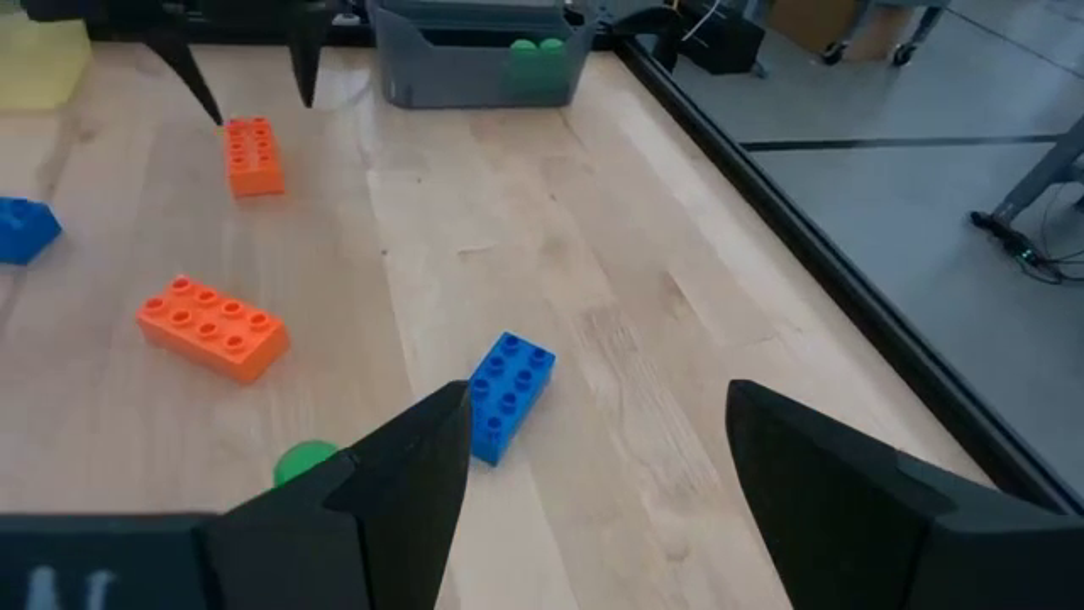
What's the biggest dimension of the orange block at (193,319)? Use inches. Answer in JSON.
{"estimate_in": 2.6}
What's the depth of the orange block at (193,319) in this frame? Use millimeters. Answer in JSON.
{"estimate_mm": 264}
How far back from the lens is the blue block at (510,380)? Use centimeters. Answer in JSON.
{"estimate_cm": 27.2}
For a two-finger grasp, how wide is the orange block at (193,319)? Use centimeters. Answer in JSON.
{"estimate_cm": 3.4}
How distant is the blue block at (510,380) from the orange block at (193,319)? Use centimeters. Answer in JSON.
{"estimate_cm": 15.7}
